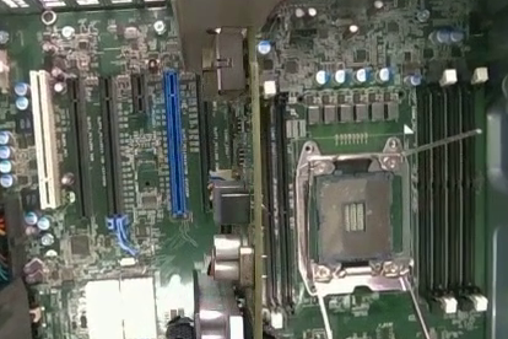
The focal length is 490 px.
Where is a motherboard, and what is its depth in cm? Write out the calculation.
Position in the image: (115, 151)
Edge pixels: (1, 181), (482, 177)
Size in pixels = sqrt((482 - 1)**2 + (181 - 177)**2) = 481 px
Physical size ~ 31.5 cm
Distance from the camera = focal length * physical size / size in pixels = 490 * 31.5 / 481 = 32.1 cm
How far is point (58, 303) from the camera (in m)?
0.322
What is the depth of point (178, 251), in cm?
32.0
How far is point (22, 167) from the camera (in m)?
0.312
